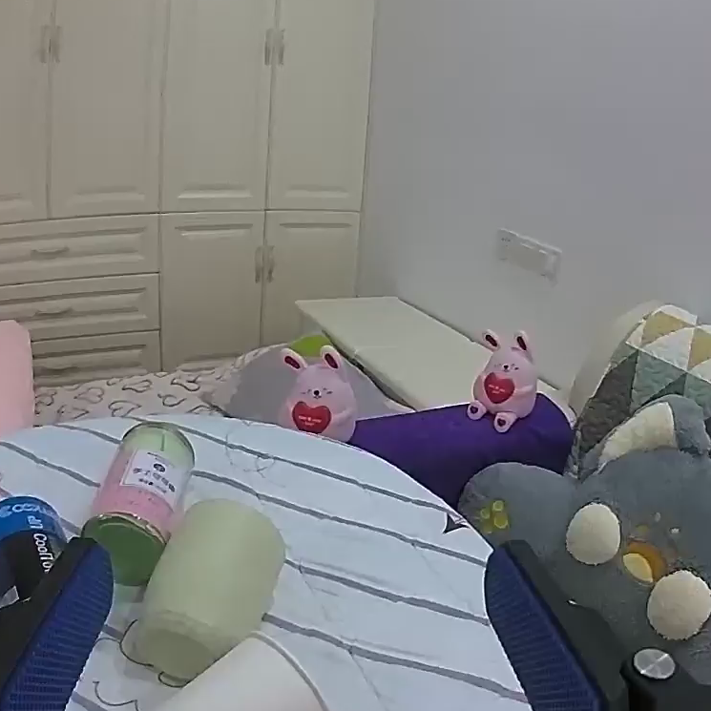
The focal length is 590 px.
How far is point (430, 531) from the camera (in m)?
0.483
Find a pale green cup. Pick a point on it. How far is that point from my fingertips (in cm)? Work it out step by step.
Where the fingertips would meet: at (301, 559), depth ≈ 12.9 cm
Pale green cup: at (219, 566), depth ≈ 34.4 cm
Forward = object depth - fingertip depth = 34.4 - 12.9 = 21.5 cm
Right of the fingertips ≈ -4.8 cm
Down from the fingertips ≈ 6.6 cm
Straight-line distance = √(forward² + right² + down²) = √(21.5² + (-4.8)² + 6.6²) = 23.0 cm
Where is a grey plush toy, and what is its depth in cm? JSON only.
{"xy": [664, 540], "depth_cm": 68.1}
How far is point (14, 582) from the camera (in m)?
0.319
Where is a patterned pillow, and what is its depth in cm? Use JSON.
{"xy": [664, 364], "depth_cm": 88.4}
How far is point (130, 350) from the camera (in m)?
2.149
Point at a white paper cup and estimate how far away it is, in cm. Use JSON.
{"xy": [256, 708], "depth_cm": 25.8}
